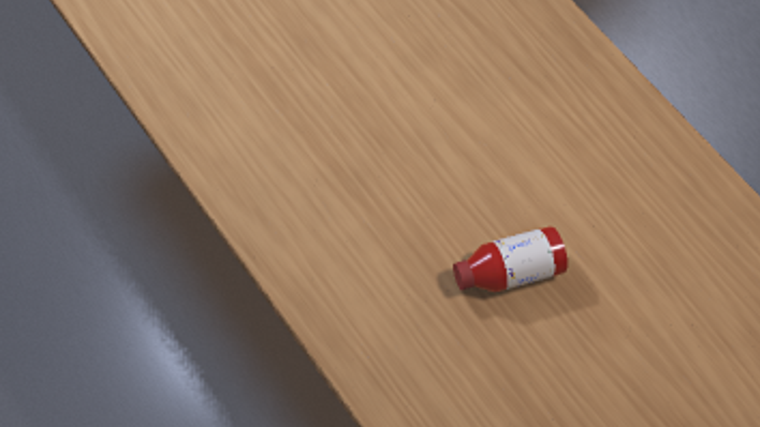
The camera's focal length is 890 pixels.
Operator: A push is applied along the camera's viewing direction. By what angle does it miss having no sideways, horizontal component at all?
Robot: 21°
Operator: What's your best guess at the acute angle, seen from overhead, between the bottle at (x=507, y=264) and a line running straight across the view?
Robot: 17°
